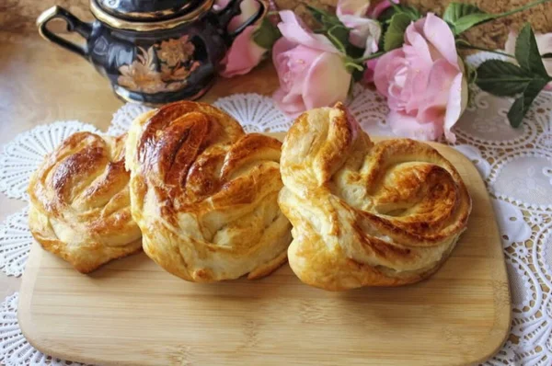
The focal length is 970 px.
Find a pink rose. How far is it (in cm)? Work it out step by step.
Pixel: (423, 81)
Endpoints: (422, 139), (428, 13)
Apparent span = √((428 - 422)² + (139 - 13)²) = 126 px
Physical span ≈ 8.3 cm
Distance = focal length × physical span / apparent span = 970 × 8.3 / 126 = 63.9 cm
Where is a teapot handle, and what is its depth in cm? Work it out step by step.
Pixel: (70, 28)
Endpoints: (40, 14), (87, 48)
Apparent span = √((87 - 40)² + (48 - 14)²) = 58 px
Physical span ≈ 4.0 cm
Distance = focal length × physical span / apparent span = 970 × 4.0 / 58 = 66.9 cm
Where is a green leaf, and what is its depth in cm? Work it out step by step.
Pixel: (502, 78)
Endpoints: (477, 74), (529, 82)
Apparent span = √((529 - 477)² + (82 - 74)²) = 53 px
Physical span ≈ 3.6 cm
Distance = focal length × physical span / apparent span = 970 × 3.6 / 53 = 65.9 cm
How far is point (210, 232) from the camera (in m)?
0.56
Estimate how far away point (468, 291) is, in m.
0.56
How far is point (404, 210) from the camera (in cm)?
57.3
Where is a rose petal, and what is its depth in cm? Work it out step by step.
Pixel: (455, 105)
Endpoints: (448, 140), (461, 74)
Apparent span = √((461 - 448)² + (140 - 74)²) = 67 px
Physical span ≈ 4.4 cm
Distance = focal length × physical span / apparent span = 970 × 4.4 / 67 = 63.7 cm
